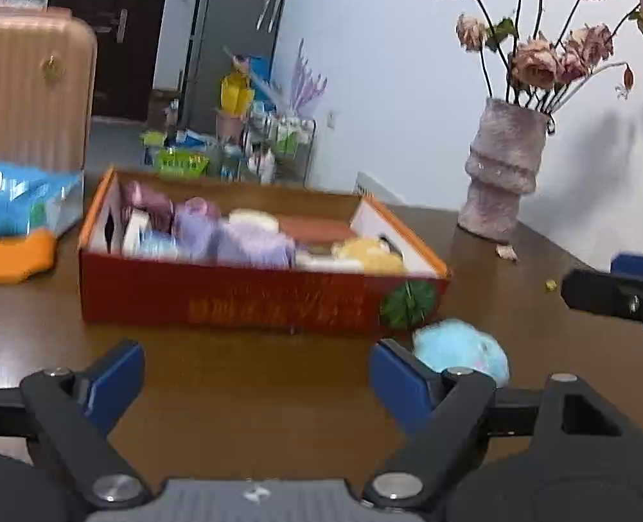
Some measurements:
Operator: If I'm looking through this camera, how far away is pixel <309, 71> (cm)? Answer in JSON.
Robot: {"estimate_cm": 229.5}
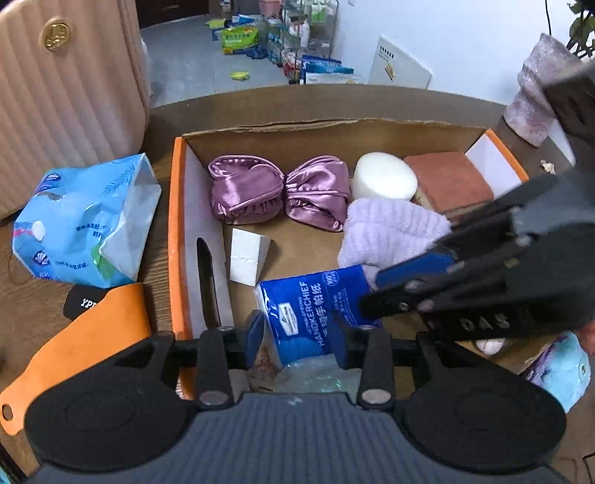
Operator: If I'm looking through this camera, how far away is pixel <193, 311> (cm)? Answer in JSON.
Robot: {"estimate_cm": 13.3}
